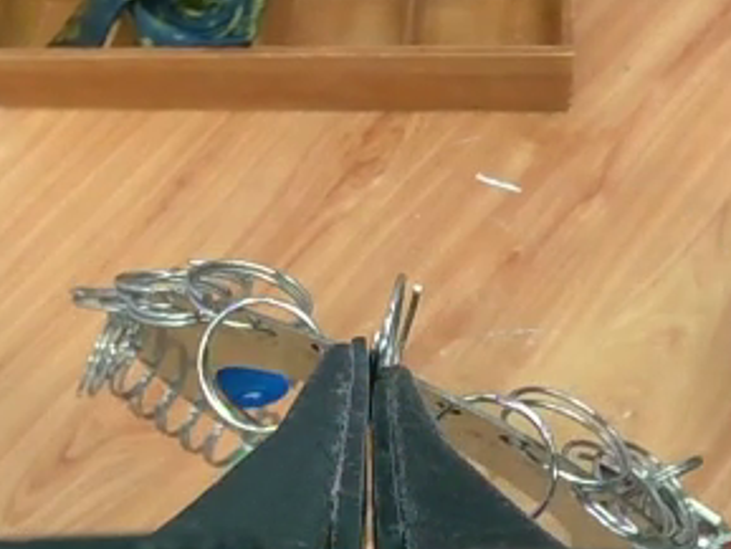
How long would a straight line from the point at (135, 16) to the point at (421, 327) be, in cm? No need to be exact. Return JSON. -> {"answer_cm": 25}
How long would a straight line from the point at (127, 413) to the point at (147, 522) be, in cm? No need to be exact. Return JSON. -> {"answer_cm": 6}
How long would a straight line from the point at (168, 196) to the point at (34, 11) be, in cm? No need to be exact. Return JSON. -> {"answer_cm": 17}
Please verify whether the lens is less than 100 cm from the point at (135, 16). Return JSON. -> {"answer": true}
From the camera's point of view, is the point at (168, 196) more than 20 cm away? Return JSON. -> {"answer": true}
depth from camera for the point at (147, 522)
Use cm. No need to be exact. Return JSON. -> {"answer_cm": 47}
